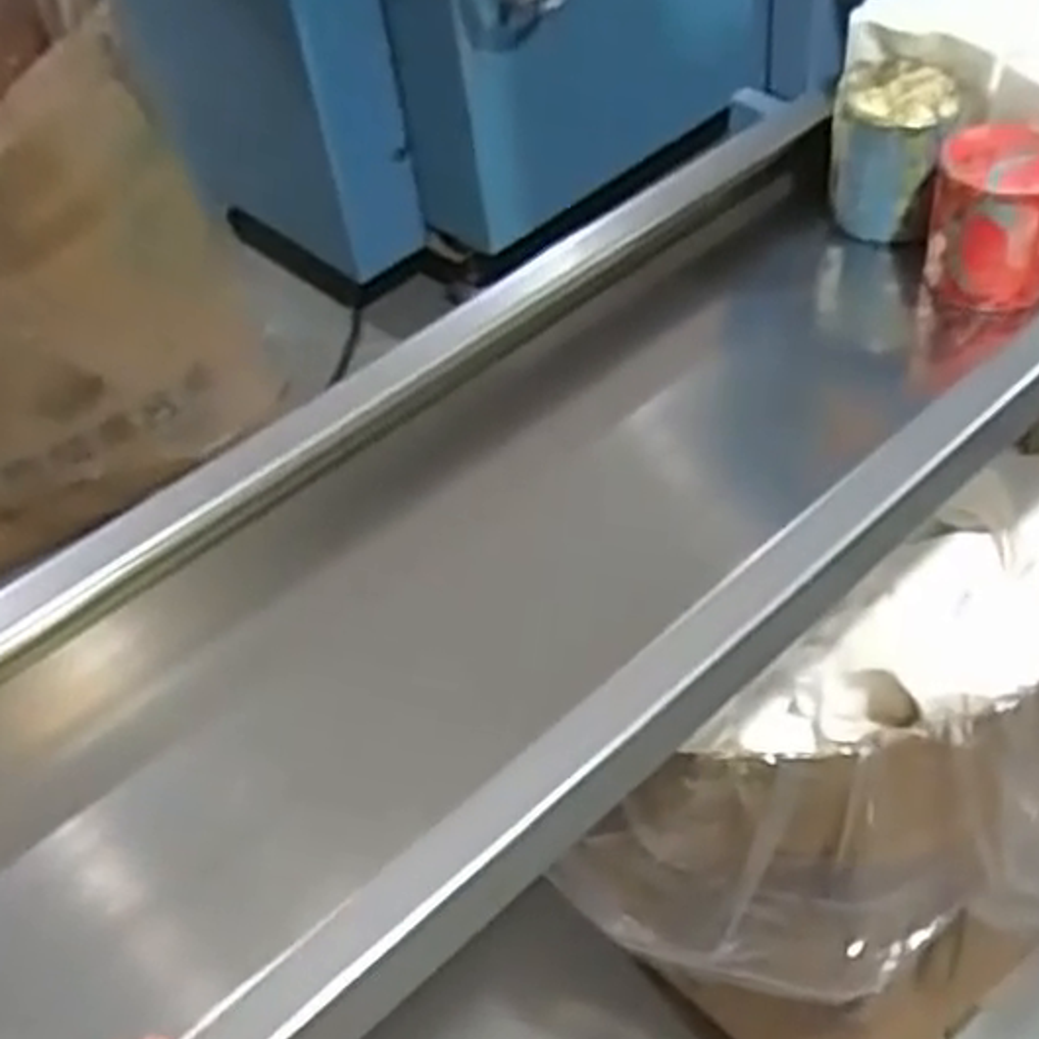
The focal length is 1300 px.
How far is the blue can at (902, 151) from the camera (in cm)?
91.1
